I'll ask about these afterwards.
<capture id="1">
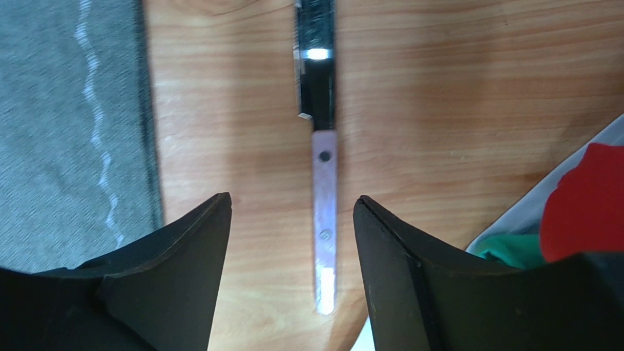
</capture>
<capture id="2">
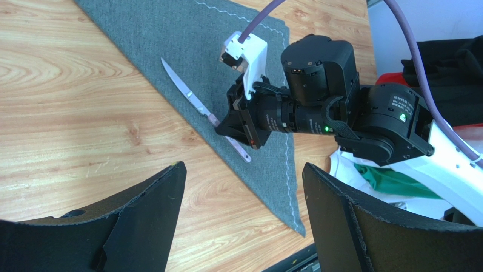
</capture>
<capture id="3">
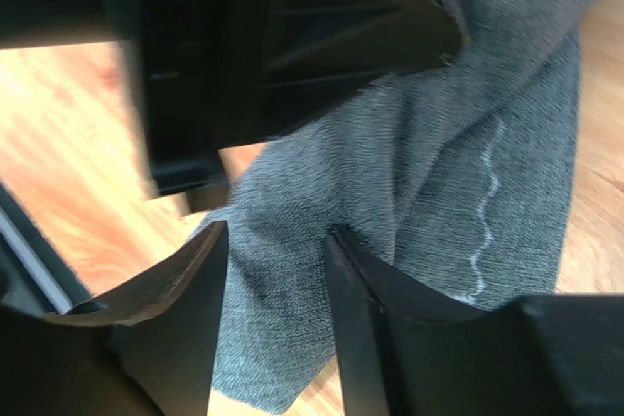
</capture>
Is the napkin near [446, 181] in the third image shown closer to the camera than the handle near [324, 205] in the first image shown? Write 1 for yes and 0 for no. 1
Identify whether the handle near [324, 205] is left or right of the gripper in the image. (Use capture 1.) Right.
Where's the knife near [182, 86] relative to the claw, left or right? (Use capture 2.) Left.
